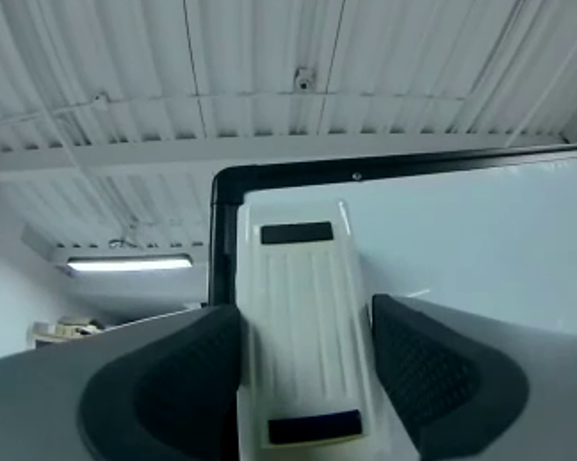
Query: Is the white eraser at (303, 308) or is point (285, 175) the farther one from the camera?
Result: point (285, 175)
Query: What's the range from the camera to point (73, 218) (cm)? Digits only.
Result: 213
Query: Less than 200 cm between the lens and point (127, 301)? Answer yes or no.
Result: No.
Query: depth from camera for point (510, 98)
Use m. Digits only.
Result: 1.53
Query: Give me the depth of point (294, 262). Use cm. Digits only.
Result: 10
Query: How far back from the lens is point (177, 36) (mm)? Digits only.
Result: 986
